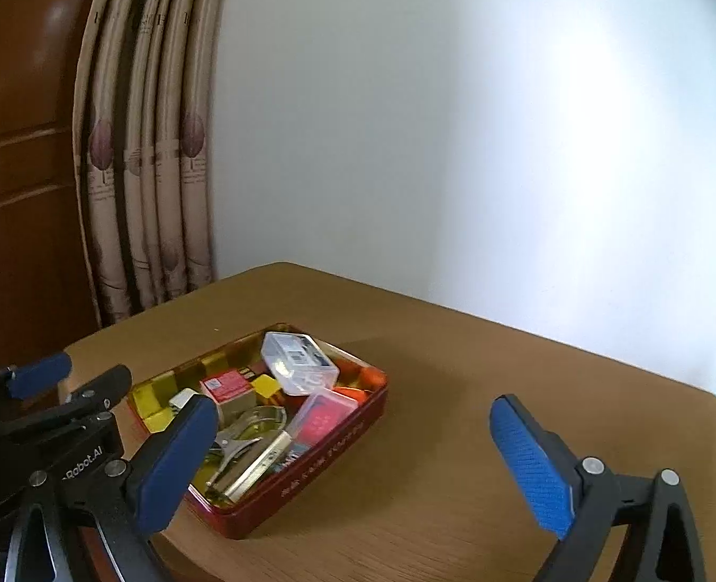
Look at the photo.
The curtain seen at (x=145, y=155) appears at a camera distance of 27.5 in.
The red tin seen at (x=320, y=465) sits 11.3 in from the camera.
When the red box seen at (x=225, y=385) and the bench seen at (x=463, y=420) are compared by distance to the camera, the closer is the red box.
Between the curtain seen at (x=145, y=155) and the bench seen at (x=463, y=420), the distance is 37.5 in.
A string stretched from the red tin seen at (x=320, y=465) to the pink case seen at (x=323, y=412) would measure 2.2 in.
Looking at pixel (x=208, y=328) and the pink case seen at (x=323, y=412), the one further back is pixel (x=208, y=328).
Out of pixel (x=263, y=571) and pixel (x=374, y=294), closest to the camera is pixel (x=263, y=571).
